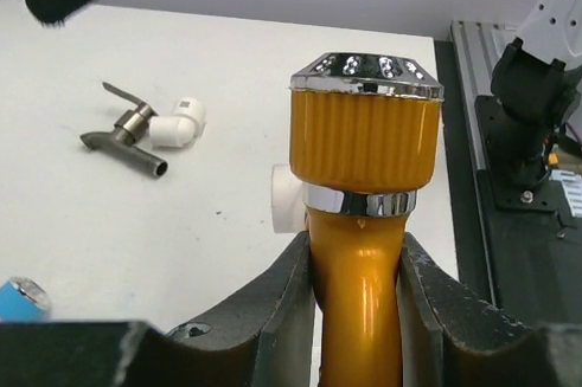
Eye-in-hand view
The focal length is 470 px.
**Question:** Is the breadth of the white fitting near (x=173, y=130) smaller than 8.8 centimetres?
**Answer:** Yes

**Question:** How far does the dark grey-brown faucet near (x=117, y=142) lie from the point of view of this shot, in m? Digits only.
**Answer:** 0.511

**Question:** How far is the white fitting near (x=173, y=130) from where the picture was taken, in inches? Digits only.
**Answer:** 20.4

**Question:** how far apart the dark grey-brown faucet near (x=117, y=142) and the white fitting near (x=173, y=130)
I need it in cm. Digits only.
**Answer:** 6.1

